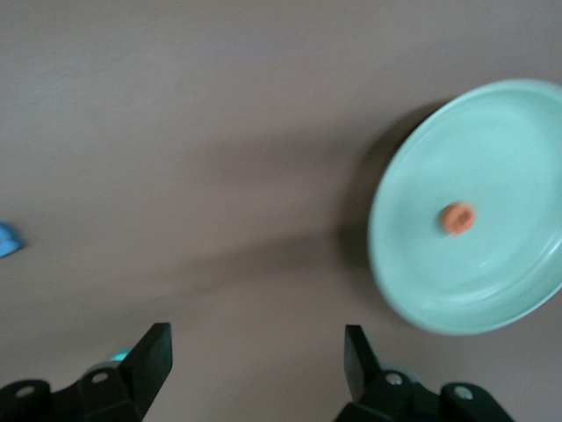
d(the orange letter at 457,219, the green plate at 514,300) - 3.9 inches
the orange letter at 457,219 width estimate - 1.2 inches
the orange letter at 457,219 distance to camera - 10.6 inches
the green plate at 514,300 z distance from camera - 11.6 inches
